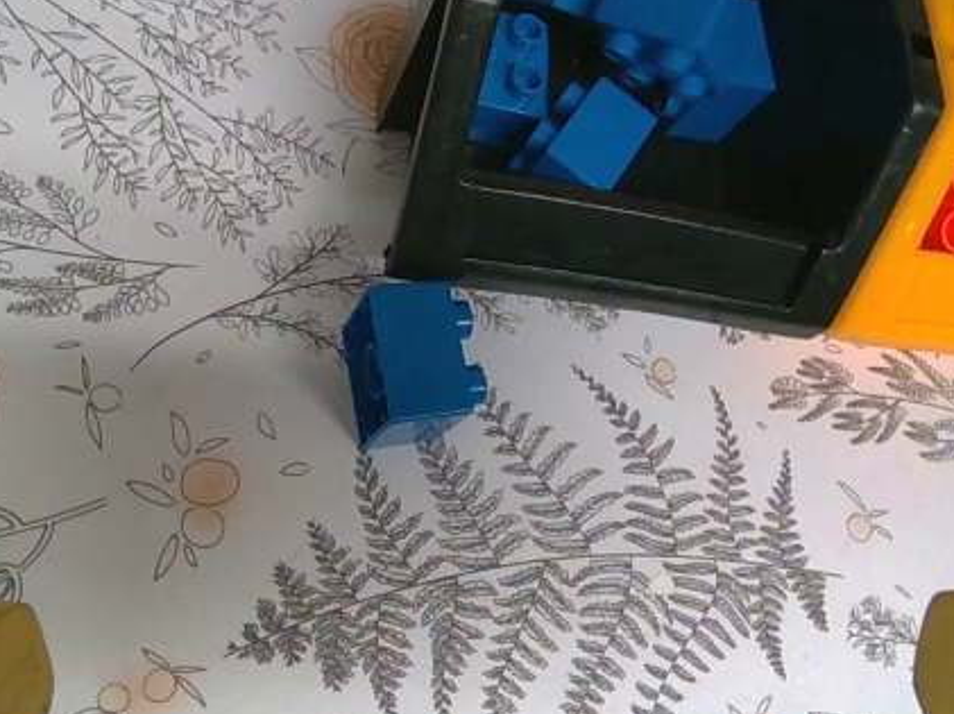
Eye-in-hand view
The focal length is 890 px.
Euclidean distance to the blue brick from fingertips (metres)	0.103
